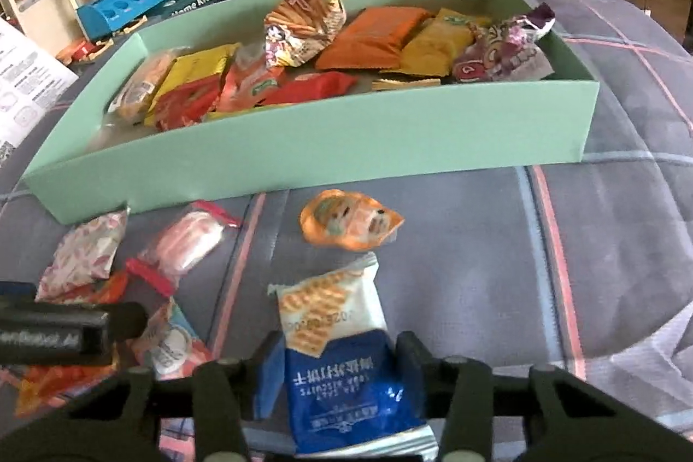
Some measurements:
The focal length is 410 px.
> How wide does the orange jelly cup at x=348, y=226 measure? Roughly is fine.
around 3 centimeters
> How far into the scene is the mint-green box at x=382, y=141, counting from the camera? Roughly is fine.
around 21 centimeters
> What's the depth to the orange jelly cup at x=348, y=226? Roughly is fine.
around 19 centimeters
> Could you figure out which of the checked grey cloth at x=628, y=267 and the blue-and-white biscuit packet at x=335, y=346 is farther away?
the checked grey cloth
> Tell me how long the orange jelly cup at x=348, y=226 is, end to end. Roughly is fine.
around 5 centimeters
